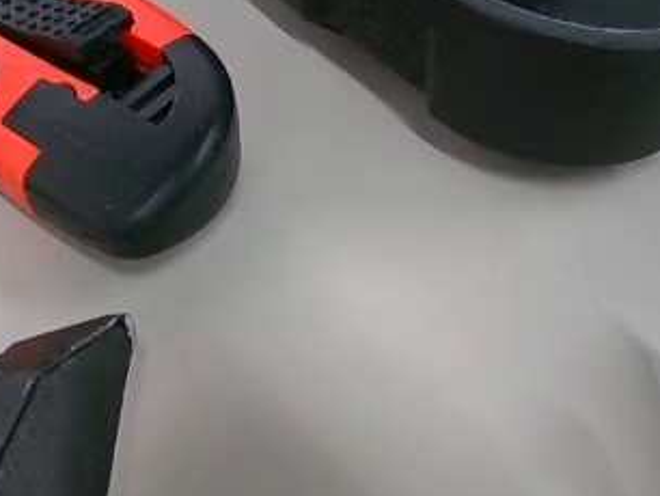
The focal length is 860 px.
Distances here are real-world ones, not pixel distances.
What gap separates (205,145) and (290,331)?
0.029 meters

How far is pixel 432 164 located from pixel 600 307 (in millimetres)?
35

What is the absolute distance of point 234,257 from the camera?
0.127 m

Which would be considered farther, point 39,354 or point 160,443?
point 160,443

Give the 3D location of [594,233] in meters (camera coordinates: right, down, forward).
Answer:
(0.041, -0.002, 0.131)

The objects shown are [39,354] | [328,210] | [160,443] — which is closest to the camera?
[39,354]

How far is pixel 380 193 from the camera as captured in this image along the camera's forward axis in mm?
135

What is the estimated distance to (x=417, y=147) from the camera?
5.52 inches

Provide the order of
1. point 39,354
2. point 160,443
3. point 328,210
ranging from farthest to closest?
point 328,210 → point 160,443 → point 39,354

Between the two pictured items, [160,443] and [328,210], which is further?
[328,210]

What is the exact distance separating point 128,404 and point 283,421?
2.1cm

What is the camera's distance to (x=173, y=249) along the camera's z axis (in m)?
0.127

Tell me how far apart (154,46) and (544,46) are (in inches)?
2.24

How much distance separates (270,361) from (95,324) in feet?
0.094

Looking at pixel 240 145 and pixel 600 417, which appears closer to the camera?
pixel 600 417

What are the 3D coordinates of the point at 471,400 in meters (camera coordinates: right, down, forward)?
(0.019, 0.021, 0.115)

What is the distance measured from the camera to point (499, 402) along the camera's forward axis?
0.115 m

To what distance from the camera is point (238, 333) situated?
0.392 feet

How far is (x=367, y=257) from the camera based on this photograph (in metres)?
0.127

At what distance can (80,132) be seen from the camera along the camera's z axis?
0.123 metres

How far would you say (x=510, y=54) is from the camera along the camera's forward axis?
0.116 metres

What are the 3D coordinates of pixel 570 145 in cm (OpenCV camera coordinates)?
(3.6, -1.5, 12.8)

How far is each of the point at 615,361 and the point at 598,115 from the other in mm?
35
